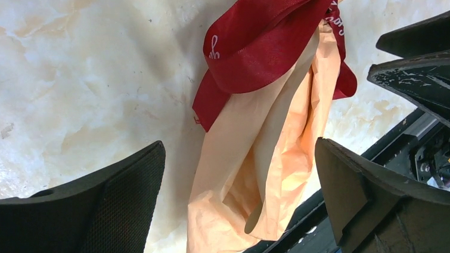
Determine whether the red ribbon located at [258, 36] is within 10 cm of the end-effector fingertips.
yes
